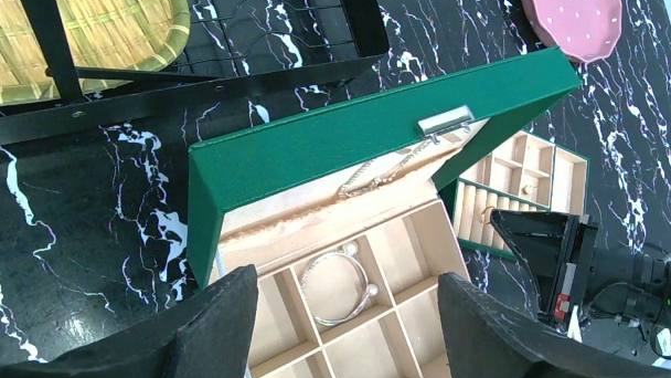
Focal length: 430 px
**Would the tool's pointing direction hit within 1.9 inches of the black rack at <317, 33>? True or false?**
false

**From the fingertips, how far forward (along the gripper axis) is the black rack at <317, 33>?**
Approx. 13.4 inches.

